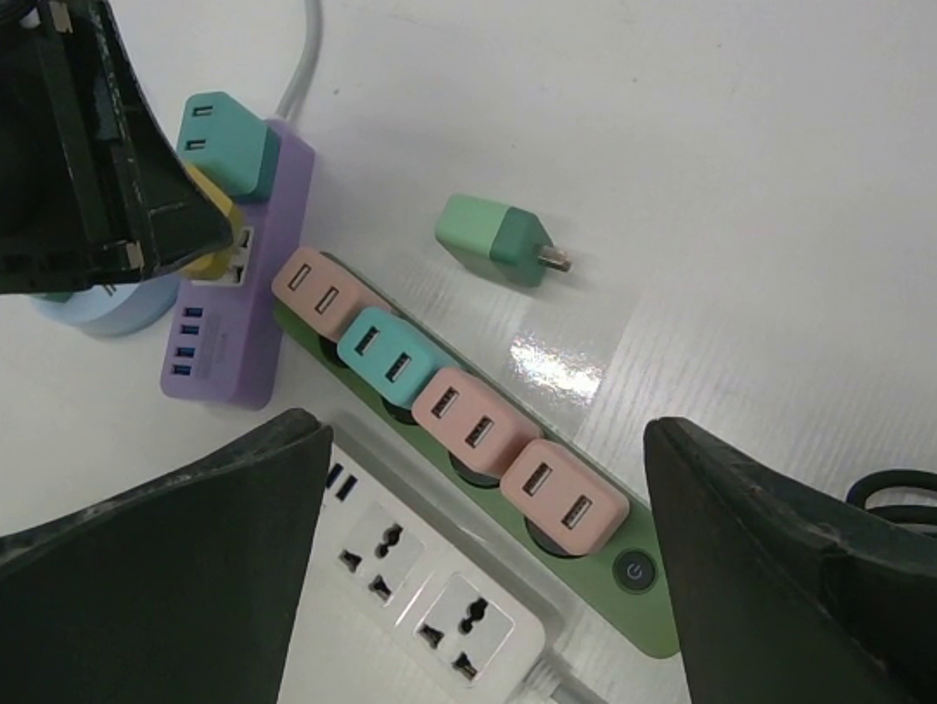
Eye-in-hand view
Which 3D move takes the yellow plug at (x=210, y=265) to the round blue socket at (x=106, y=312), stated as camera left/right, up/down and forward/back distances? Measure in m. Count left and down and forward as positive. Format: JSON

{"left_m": 0.082, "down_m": 0.020, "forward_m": 0.055}

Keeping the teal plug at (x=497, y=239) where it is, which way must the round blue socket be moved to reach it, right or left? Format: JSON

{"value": "right"}

